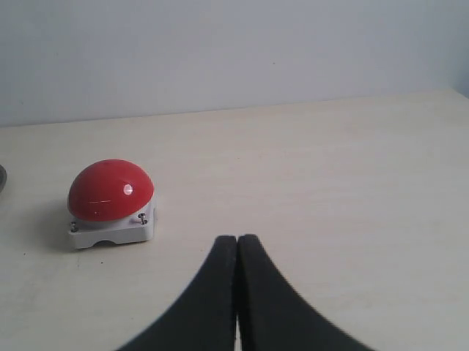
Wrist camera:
**What's the camera depth reading for the red button at column 111, row 191, in millimeters? Number only.**
360

**What width must the gripper clear to close on the red button at column 111, row 191, in millimeters? Number only.**
90

